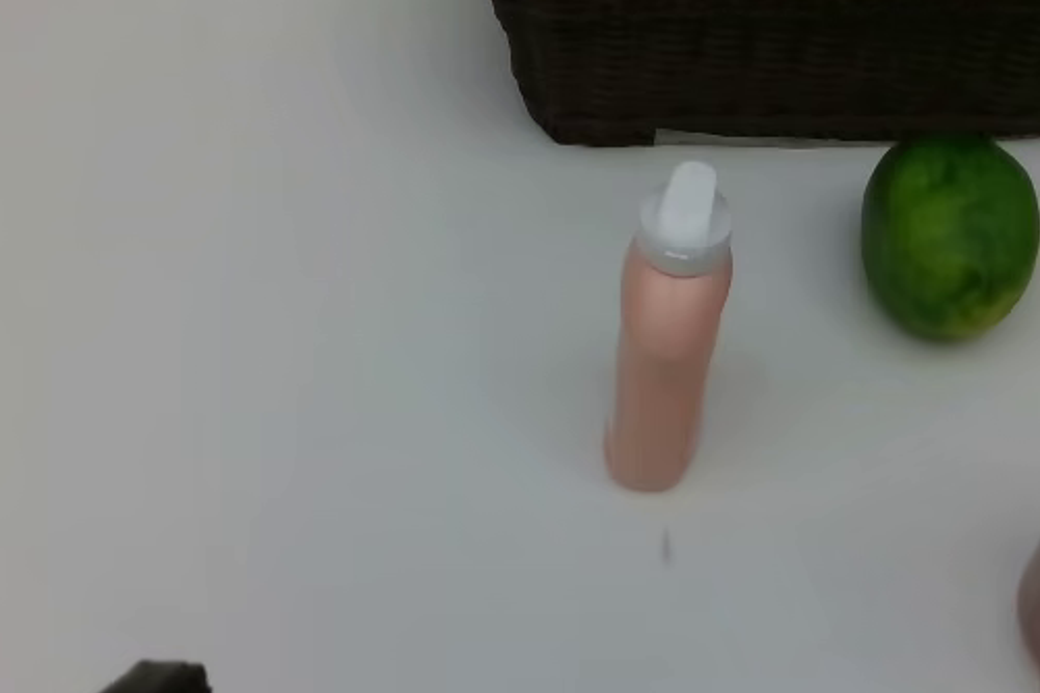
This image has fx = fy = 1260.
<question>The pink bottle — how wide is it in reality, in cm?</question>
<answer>Around 2.8 cm.</answer>
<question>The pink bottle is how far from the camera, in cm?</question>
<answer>Around 37.0 cm.</answer>
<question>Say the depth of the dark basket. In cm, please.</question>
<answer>Around 48.0 cm.</answer>
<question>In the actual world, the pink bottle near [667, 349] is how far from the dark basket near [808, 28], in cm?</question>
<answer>Around 17.7 cm.</answer>
